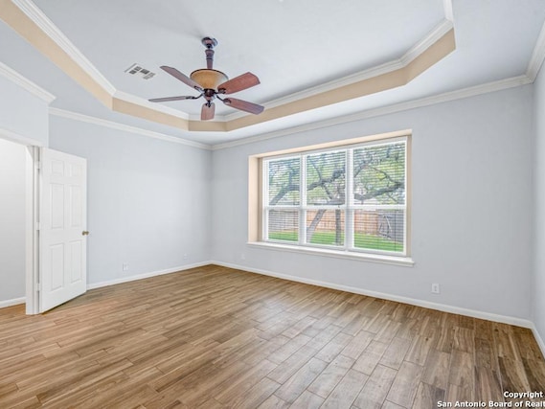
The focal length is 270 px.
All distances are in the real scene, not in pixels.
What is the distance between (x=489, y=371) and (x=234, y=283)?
11.2 ft

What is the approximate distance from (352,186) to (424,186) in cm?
109

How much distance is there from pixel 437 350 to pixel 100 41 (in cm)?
442

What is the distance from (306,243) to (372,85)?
2825mm

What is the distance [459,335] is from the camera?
2816 millimetres

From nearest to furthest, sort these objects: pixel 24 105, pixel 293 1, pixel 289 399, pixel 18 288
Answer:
pixel 289 399, pixel 293 1, pixel 24 105, pixel 18 288

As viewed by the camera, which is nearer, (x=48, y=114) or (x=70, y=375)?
(x=70, y=375)

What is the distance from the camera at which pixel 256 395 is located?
188 centimetres

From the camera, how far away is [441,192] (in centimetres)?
352

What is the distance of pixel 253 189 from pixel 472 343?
412cm

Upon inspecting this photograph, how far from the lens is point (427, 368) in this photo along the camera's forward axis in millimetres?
2254

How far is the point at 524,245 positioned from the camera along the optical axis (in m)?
3.05

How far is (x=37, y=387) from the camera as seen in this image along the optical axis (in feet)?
6.15

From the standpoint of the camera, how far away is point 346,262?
4.30 metres

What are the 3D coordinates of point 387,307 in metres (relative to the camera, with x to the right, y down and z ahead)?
(1.49, 1.35, 3.58)

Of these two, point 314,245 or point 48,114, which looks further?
point 314,245

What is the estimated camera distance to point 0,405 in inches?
66.3

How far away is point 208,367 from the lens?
219 cm

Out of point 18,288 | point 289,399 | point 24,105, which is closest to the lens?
point 289,399

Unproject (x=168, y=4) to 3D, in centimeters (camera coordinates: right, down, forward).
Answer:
(-87, -165, 218)

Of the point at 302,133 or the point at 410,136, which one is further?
the point at 302,133

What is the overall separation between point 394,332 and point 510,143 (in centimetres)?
245

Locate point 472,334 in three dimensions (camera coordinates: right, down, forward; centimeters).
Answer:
(204, 133, 284)
